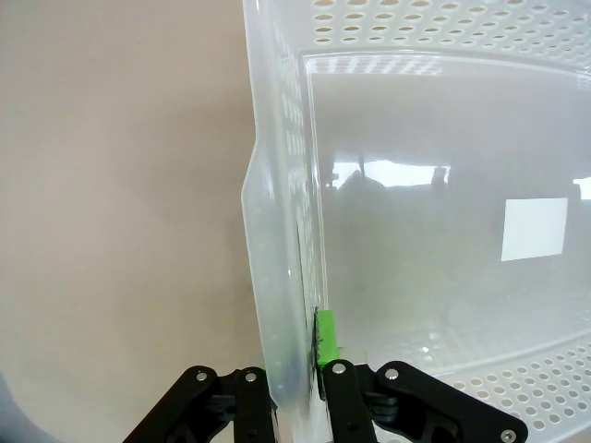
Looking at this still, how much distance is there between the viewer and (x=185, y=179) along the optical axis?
0.18 metres

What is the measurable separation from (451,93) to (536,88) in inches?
2.24

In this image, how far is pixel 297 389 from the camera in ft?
0.32

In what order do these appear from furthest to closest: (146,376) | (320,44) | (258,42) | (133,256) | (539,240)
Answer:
1. (146,376)
2. (133,256)
3. (539,240)
4. (320,44)
5. (258,42)

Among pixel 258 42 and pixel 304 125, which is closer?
pixel 258 42

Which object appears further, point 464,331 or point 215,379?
point 464,331

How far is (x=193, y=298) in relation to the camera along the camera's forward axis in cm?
19.9

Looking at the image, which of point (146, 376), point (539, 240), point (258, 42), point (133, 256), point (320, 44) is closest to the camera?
point (258, 42)

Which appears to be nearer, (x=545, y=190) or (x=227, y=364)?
(x=545, y=190)

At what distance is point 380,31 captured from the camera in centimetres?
12.4

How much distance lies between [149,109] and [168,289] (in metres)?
0.11

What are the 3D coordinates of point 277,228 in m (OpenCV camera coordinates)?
(-0.005, 0.001, 0.089)

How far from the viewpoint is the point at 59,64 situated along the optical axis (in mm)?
169

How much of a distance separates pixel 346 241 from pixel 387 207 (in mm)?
27

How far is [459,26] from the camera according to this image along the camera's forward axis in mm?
113

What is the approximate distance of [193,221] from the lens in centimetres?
18.6

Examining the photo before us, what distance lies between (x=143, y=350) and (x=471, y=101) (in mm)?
263

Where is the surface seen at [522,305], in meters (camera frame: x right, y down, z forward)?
(0.141, 0.049, 0.170)

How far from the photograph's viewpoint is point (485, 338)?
17.6 centimetres

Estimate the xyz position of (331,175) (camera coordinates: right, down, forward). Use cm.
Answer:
(1.8, -2.4, 16.1)

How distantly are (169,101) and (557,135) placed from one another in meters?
0.22

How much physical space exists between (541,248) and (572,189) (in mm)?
42

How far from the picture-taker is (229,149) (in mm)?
173
